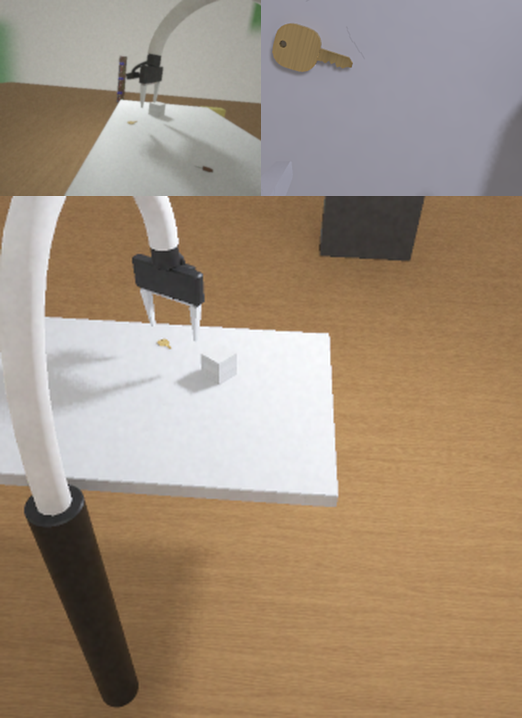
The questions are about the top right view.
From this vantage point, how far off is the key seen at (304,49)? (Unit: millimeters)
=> 151 mm
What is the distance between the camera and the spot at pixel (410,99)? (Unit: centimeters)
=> 16.9 cm
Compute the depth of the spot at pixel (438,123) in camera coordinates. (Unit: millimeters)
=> 176 mm
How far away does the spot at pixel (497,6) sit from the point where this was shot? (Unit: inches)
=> 6.1 in
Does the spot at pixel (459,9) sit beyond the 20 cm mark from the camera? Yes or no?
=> no
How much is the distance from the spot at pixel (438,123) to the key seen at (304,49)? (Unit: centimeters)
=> 9.0 cm
